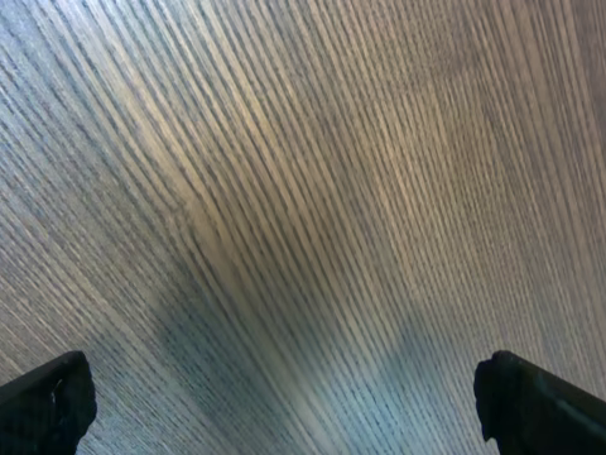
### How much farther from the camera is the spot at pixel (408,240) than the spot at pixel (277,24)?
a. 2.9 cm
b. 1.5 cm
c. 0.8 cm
a.

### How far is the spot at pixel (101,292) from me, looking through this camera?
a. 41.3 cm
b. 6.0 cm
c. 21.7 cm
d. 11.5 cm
d.

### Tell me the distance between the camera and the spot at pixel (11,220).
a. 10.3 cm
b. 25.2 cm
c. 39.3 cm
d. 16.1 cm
a.

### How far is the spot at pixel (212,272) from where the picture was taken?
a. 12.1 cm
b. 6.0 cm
a.

